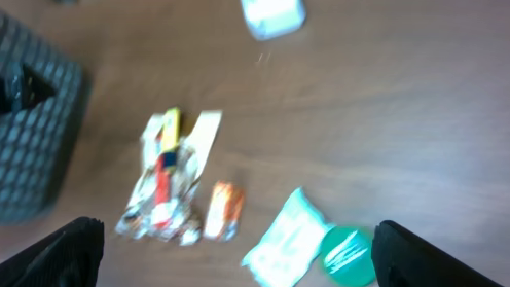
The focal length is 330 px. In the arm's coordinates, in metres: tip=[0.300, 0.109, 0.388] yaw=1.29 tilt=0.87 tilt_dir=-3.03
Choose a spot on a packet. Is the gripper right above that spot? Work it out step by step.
Packet: pixel (279, 259)
Where the gripper would land: (356, 237)
Error right in the picture ≈ -0.111 m
Error up in the picture ≈ -0.029 m
Picture right, in the arm's axes = (cos(yaw), sin(yaw)) = (cos(1.29), sin(1.29)) = (0.277, 0.961)
Picture up, in the arm's axes = (-sin(yaw), cos(yaw)) = (-0.961, 0.277)
Move = error right * picture right + error up * picture up = -0.111 * (0.277, 0.961) + (-0.029) * (-0.961, 0.277) = (-0.003, -0.115) m
Goal = tip + move = (0.300, 0.109) + (-0.003, -0.115) = (0.297, -0.006) m
Distance to move = sqrt((-0.003)^2 + (-0.115)^2) = 0.115 m
Lined up (within 0.02 m)? 0.115 >= 0.02, so no
